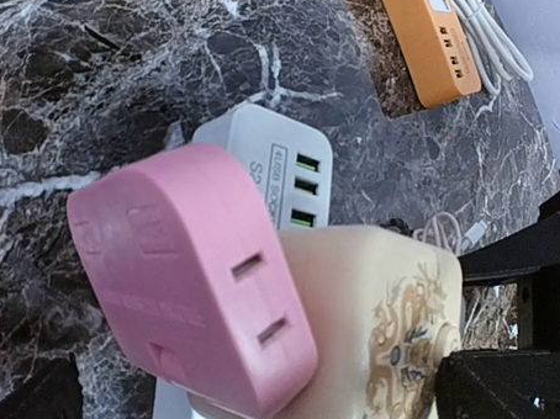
[request] For alignment with the pink rounded plastic plug at (x=191, y=279), how should the TCP move sideways and vertically in the tool frame? A rough figure will do.
[reply] Left by 0.01 m, up by 0.04 m
[request] To line the hand up with the orange power strip at (x=417, y=1), how far left or right, and how far up or down? A rough figure will do.
[reply] Right by 0.11 m, up by 0.08 m
[request] Robot self-check: advance 0.34 m in gripper direction; still short of the orange power strip at (x=417, y=1)? Write 1 for yes and 0 for no.
[reply] 0
